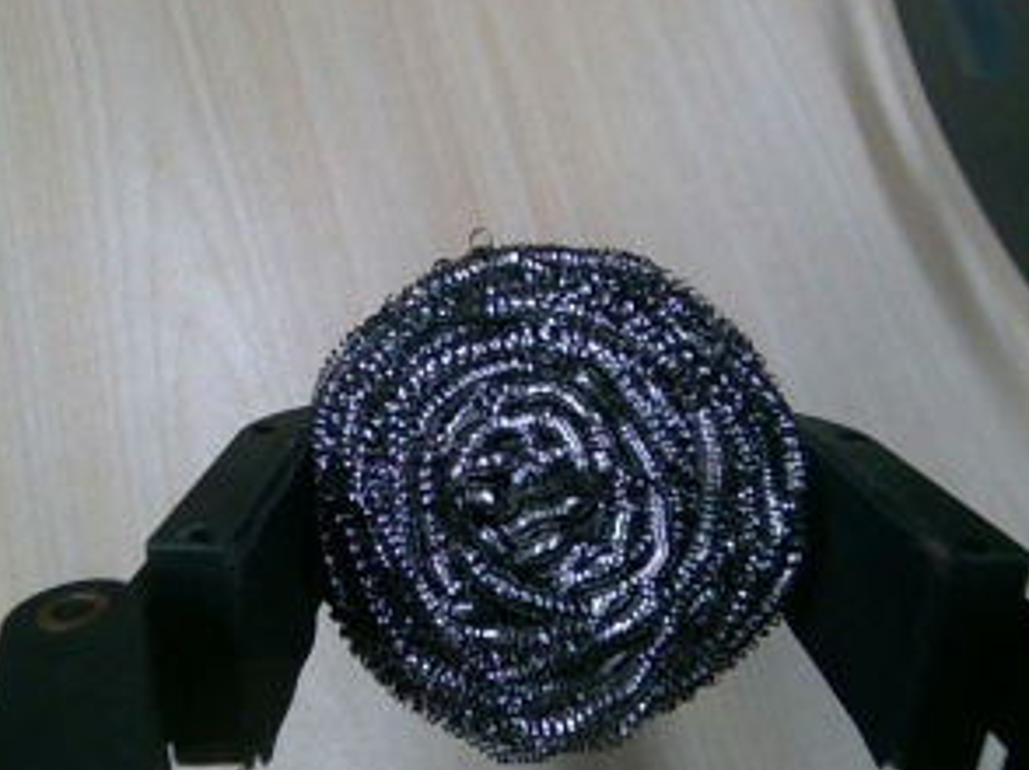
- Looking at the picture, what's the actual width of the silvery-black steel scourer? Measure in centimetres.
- 5.0 centimeters
